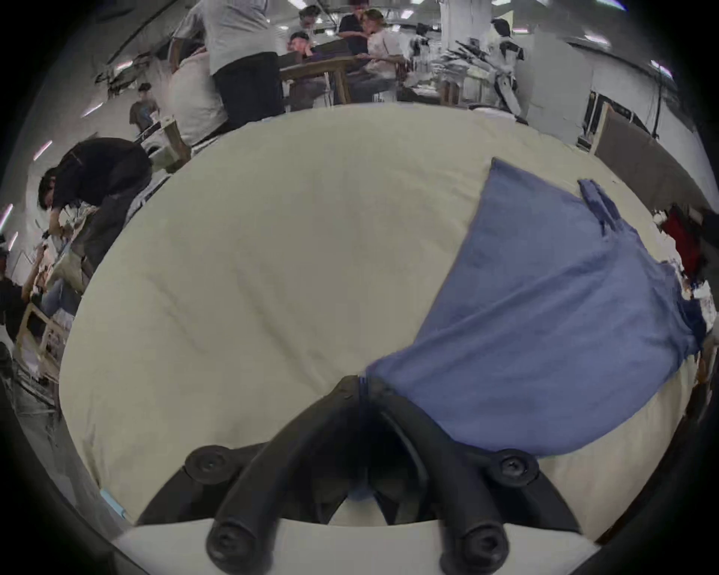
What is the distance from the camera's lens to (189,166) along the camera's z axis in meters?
0.502

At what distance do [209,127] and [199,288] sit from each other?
136.6 centimetres

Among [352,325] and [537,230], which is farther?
[537,230]

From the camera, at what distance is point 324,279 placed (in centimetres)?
16.5

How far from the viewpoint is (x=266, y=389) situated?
119mm

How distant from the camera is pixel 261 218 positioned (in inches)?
8.81

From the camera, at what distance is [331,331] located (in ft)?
0.460

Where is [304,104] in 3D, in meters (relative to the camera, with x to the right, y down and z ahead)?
(-0.534, -1.754, 1.492)

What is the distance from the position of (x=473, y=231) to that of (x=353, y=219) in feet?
0.388

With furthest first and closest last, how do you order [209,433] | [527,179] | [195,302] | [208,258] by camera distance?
[527,179], [208,258], [195,302], [209,433]

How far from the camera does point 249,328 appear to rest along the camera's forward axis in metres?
0.145

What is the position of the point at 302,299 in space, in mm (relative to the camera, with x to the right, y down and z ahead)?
(-43, 9, 156)

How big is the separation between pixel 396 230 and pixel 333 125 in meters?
0.469

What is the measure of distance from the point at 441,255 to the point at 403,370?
9.9 cm

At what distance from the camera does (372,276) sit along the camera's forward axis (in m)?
0.163

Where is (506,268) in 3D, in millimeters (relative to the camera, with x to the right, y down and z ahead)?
(127, -17, 157)

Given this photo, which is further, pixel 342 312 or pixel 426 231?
pixel 426 231

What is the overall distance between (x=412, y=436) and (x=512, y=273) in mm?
158

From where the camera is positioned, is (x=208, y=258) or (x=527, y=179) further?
(x=527, y=179)

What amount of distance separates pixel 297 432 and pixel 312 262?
13.6 centimetres

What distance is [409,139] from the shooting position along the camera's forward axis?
0.341 metres

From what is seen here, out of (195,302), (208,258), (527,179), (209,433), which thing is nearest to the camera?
(209,433)

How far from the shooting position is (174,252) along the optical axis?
21.5 centimetres
